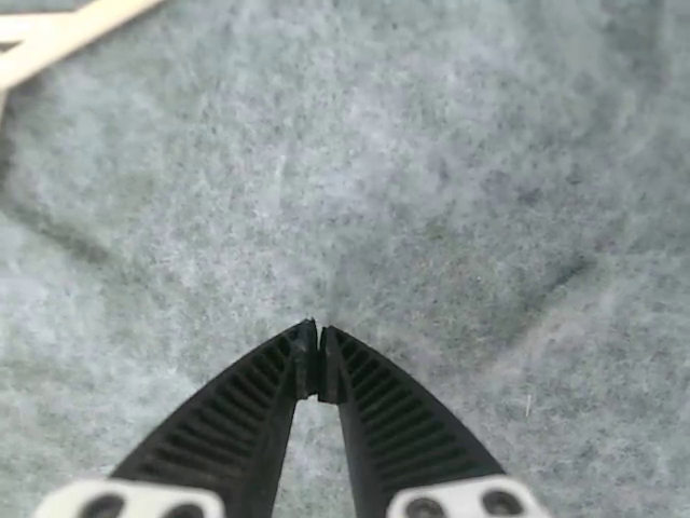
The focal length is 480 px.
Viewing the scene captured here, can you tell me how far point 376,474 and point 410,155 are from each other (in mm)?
73

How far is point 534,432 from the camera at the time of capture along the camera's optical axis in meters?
0.139

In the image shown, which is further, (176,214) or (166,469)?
(176,214)

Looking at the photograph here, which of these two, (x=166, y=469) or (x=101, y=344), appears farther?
(x=101, y=344)

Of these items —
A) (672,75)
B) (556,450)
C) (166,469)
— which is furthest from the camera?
(556,450)

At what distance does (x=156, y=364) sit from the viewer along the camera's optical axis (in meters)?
0.133

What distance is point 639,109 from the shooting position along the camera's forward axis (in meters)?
0.118

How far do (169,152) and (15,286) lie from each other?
0.180ft

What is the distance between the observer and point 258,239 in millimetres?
125

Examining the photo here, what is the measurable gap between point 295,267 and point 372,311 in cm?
2.4

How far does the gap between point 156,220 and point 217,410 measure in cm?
5.4

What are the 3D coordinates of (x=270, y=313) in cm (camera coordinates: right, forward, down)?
(-2.3, 13.0, 1.4)

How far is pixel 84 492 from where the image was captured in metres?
0.069

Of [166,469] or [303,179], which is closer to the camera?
[166,469]

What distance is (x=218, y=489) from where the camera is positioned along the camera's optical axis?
76mm

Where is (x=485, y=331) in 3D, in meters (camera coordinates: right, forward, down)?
(0.035, 0.132, 0.020)

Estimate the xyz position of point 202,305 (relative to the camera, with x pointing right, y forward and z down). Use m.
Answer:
(-0.041, 0.129, 0.012)

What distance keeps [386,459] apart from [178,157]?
8.5 cm

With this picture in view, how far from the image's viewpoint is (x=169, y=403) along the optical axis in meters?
0.136

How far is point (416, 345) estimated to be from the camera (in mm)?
133

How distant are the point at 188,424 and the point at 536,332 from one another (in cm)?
9.0

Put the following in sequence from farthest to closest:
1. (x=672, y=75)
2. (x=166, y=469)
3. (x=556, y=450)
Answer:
(x=556, y=450) > (x=672, y=75) > (x=166, y=469)

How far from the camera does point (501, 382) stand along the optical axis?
13.5 cm
